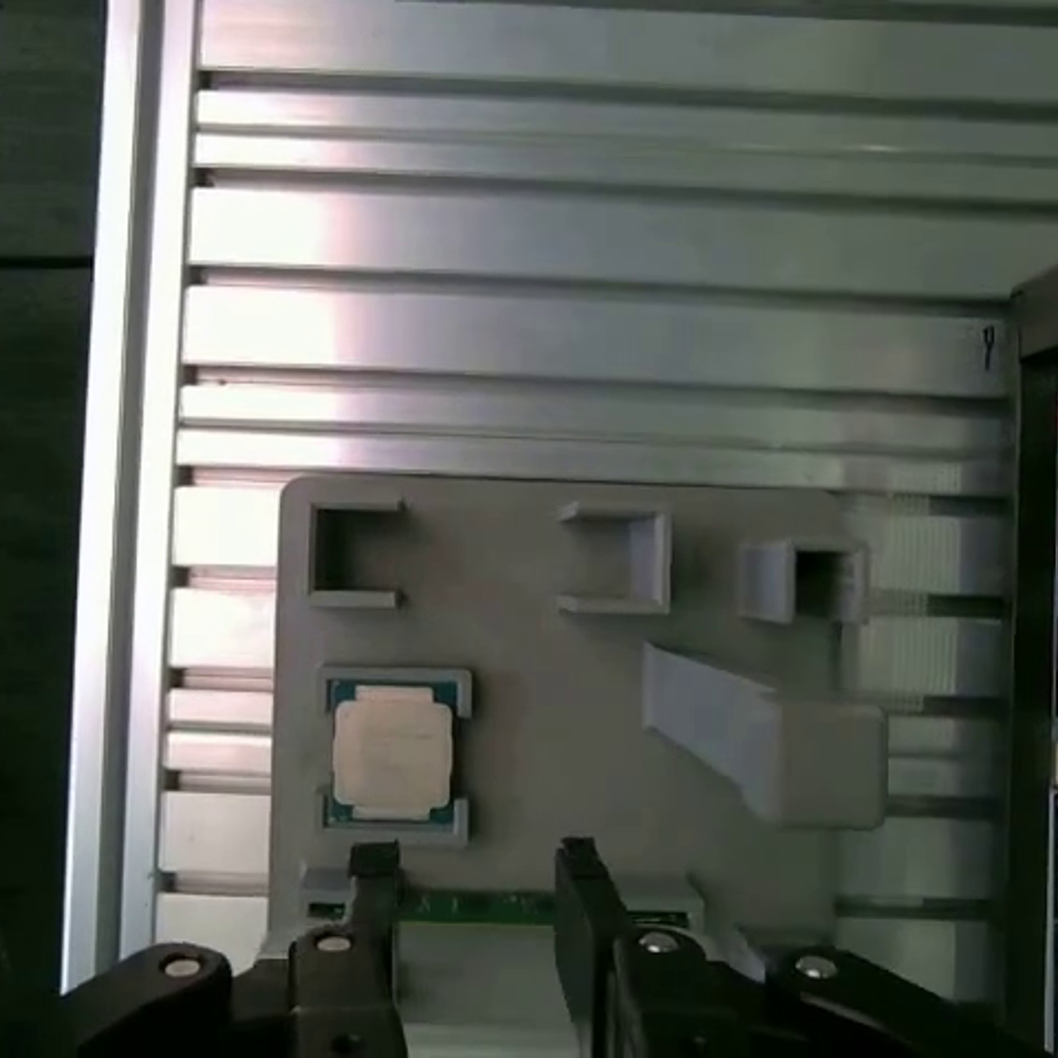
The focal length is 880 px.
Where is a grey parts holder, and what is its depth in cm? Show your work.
Pixel: (805, 761)
Opposite edges: (745, 801), (775, 690)
Span in pixels = √((775 - 745)² + (801 - 690)²) = 115 px
True span ≈ 2.8 cm
Depth = focal length · true span / span in pixels = 880 · 2.8 / 115 = 21.4 cm
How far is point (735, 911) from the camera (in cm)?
33.3
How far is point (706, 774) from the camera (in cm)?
33.5
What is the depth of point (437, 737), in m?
0.32
